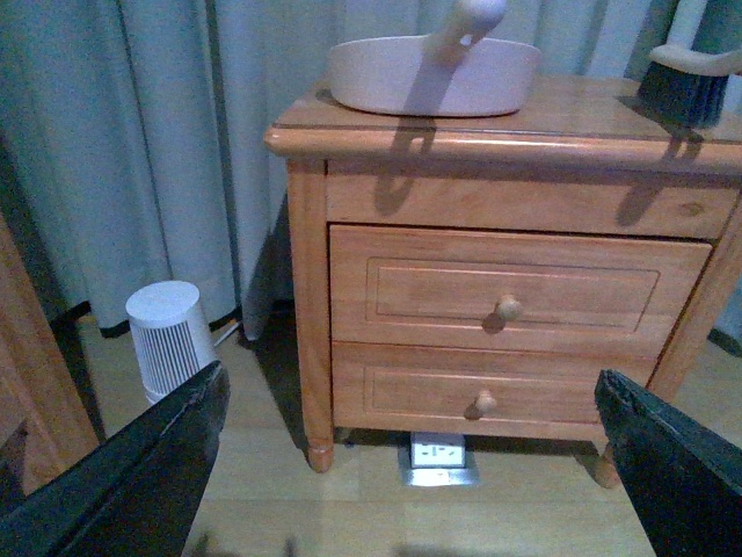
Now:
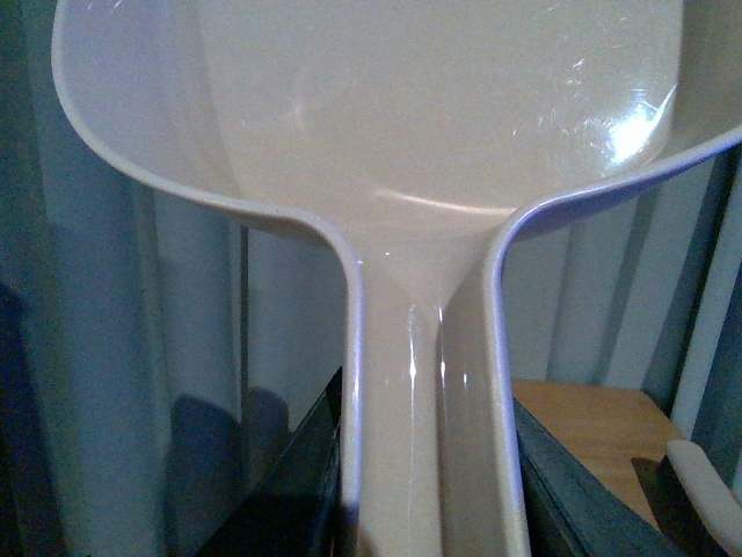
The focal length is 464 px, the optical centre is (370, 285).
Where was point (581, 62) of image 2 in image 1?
out of view
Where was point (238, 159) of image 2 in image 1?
out of view
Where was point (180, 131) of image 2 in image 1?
out of view
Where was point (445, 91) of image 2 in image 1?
out of view
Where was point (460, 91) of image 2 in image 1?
out of view
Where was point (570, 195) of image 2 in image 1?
out of view
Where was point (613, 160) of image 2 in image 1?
out of view
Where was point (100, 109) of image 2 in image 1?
out of view
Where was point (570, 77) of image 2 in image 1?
out of view
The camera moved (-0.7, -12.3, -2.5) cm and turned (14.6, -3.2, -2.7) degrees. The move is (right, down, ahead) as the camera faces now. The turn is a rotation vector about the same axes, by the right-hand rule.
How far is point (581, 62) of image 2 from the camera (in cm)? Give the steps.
In image 1: out of view, so can't triangulate
Depth ≈ 16.0 cm
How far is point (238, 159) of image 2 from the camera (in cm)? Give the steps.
In image 1: out of view, so can't triangulate
Depth ≈ 17.3 cm
